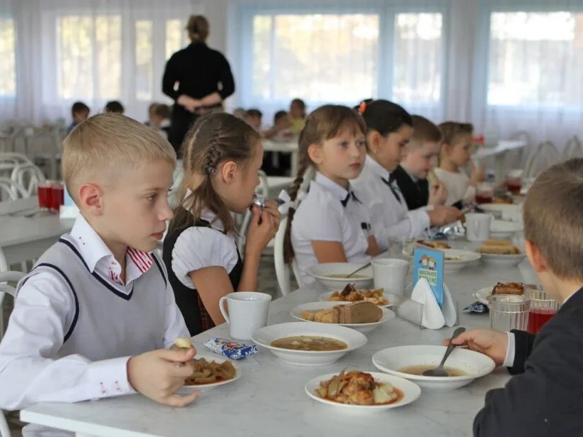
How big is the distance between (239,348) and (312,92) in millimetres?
9068

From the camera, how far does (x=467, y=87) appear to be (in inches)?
379

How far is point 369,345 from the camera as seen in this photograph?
1.68 m

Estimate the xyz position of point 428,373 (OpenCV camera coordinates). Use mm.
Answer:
(230, 261, 1462)

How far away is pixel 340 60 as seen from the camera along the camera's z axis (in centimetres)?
1025

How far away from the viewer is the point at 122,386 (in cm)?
133

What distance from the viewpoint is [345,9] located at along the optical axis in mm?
10039

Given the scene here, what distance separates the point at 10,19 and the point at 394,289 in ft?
34.9

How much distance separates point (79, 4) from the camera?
11.3 m

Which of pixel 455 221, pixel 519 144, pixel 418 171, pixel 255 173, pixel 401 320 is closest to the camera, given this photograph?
pixel 401 320

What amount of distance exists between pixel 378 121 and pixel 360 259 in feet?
2.57

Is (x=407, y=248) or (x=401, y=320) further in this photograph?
(x=407, y=248)

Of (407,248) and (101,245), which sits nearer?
(101,245)

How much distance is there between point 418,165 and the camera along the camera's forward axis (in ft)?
12.8

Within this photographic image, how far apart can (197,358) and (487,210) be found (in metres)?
2.53

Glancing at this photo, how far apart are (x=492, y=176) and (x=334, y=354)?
6959 millimetres

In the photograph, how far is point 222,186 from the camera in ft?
7.41

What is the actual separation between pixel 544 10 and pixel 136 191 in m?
8.46

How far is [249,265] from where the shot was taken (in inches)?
90.4

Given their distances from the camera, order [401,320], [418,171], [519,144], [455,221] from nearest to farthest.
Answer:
[401,320] < [455,221] < [418,171] < [519,144]

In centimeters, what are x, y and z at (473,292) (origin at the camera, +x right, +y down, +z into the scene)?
(46, 19, 218)

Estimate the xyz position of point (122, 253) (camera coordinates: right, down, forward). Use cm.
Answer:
(-32, 7, 166)
